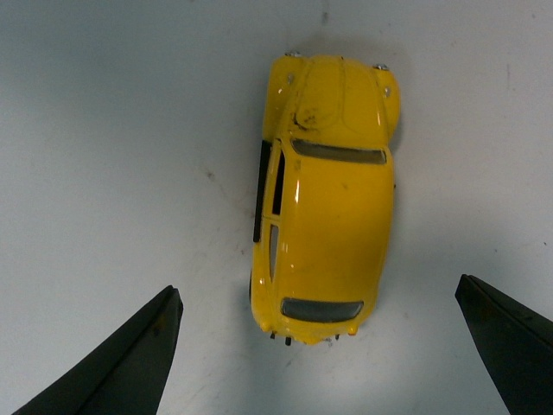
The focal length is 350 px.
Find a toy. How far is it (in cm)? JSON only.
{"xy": [327, 194], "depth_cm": 9.8}
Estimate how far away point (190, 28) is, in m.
0.129
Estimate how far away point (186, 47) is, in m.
0.129
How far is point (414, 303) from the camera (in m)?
0.151
